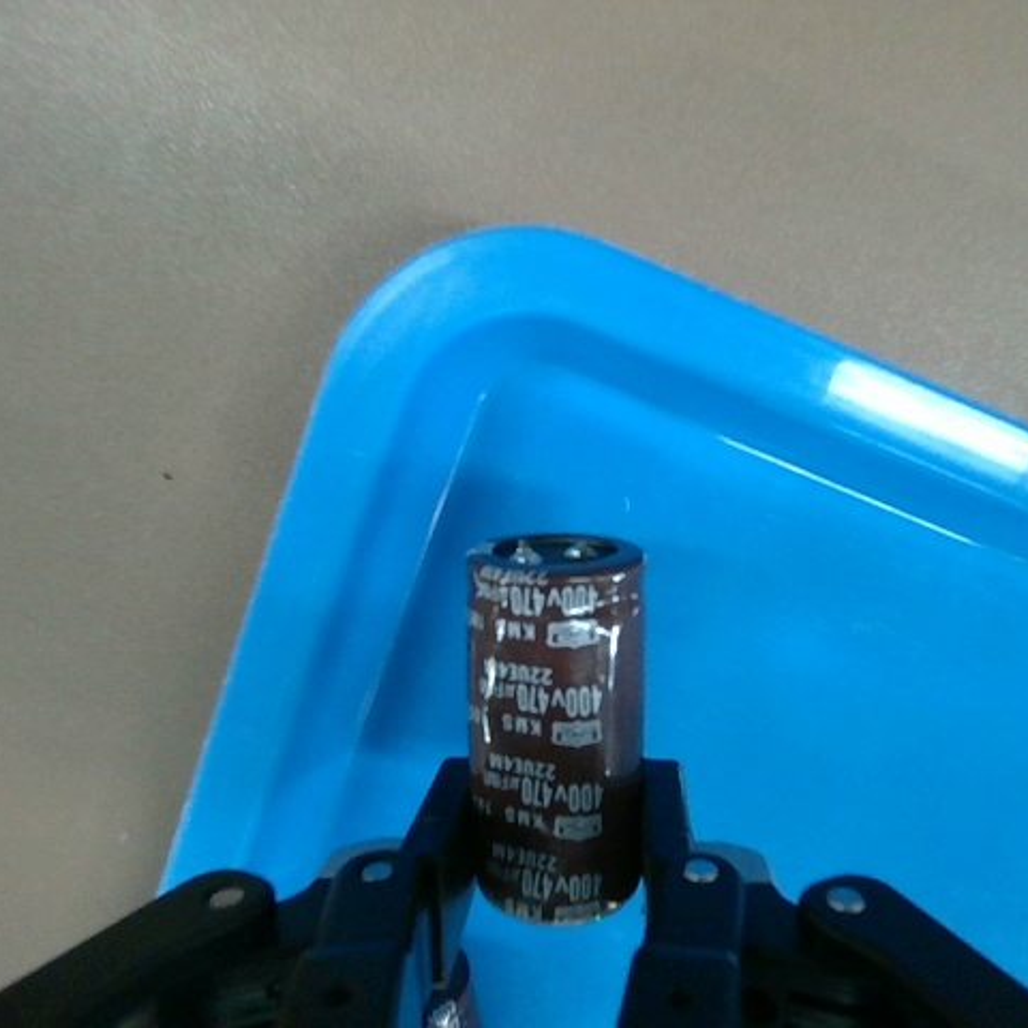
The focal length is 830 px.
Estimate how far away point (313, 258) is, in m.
0.164
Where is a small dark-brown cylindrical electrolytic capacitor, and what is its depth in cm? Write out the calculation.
Pixel: (553, 598)
Opposite edges: (555, 536), (555, 921)
Apparent span = 921 − 536 = 385 px
Real span ≈ 6.6 cm
Depth = focal length × real span / apparent span = 830 × 6.6 / 385 = 14.2 cm
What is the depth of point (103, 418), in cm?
17.2
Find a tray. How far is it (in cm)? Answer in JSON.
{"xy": [973, 669], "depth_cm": 18.3}
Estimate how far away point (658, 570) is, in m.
0.178
